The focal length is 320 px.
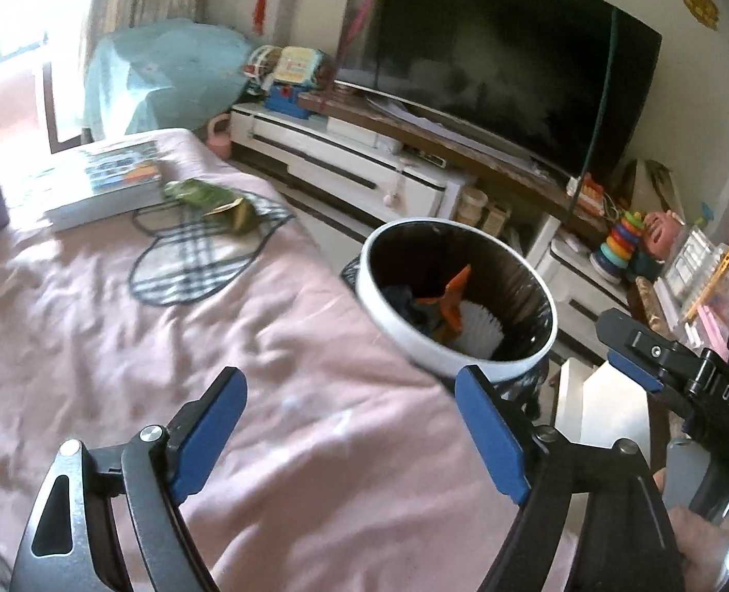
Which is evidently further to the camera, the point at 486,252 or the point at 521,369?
the point at 486,252

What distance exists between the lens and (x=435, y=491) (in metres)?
0.165

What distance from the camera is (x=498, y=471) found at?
0.244 feet

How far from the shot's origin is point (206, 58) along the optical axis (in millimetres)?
1145

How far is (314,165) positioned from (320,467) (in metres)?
1.269

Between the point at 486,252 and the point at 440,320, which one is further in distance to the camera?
the point at 486,252

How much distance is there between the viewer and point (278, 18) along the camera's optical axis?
1199 millimetres

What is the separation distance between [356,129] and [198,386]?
3.819ft

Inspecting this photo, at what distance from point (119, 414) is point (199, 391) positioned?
0.060m

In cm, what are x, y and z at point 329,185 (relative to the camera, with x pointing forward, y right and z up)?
(125.3, -14.2, 45.3)

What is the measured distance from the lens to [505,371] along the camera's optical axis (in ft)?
0.723

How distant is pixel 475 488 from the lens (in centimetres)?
16.8

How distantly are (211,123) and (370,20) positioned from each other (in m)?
0.935

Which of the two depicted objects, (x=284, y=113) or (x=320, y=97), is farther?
(x=284, y=113)

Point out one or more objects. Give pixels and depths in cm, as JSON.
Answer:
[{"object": "green wrapper", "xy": [208, 199], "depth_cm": 29.6}, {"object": "book", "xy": [105, 183], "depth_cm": 27.3}, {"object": "white-rimmed trash bin", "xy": [454, 359], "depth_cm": 21.5}, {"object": "pink bed cover", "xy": [105, 338], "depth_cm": 18.0}]

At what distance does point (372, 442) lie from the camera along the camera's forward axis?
0.582 feet

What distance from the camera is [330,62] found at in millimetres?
1200

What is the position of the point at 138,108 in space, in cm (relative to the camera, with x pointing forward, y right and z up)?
(97.8, -100.7, 84.3)
